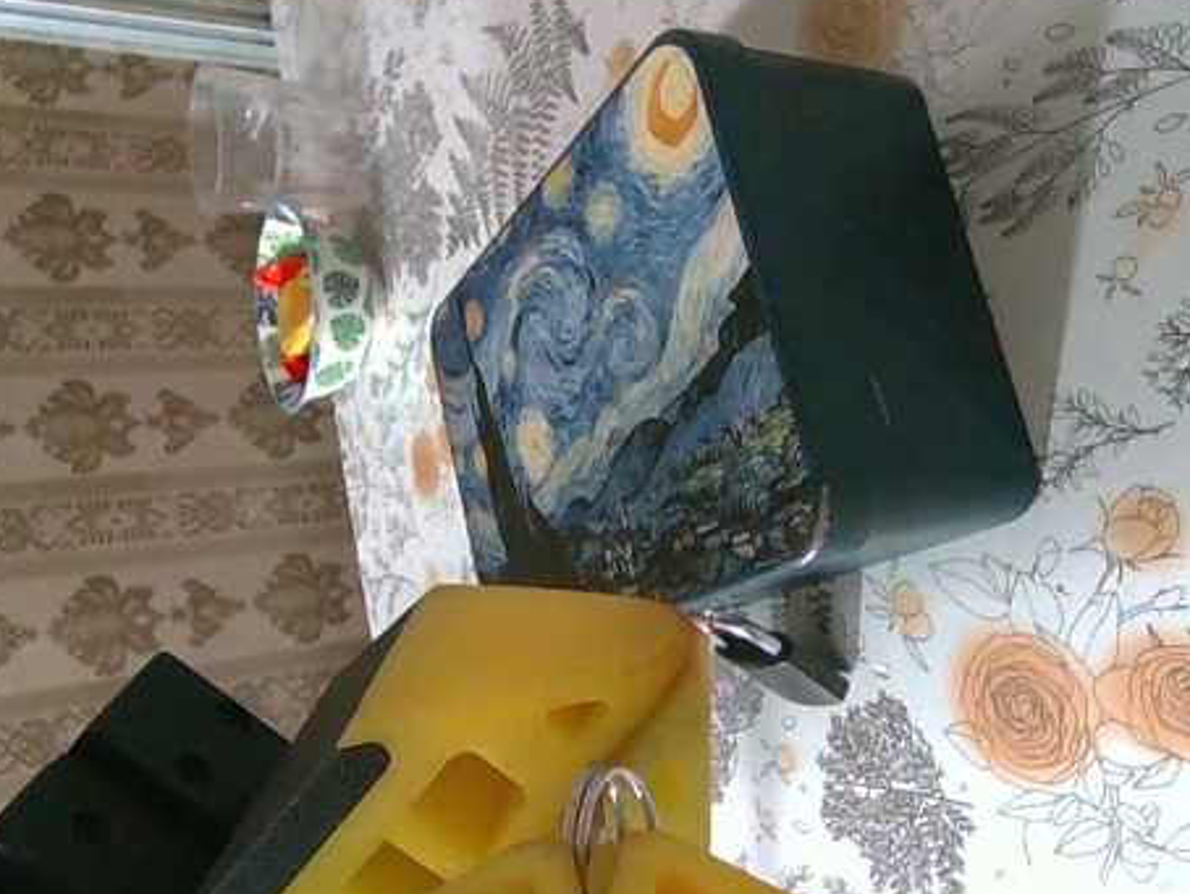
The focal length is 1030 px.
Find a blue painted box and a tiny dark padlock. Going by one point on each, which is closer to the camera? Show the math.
Blue painted box: at (625, 323), depth ≈ 26.3 cm
Tiny dark padlock: at (790, 654), depth ≈ 29.7 cm
Compare the depths: 26.3 < 29.7
Closer: blue painted box
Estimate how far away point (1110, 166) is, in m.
0.227
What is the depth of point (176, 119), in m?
0.797
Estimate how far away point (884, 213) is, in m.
0.244
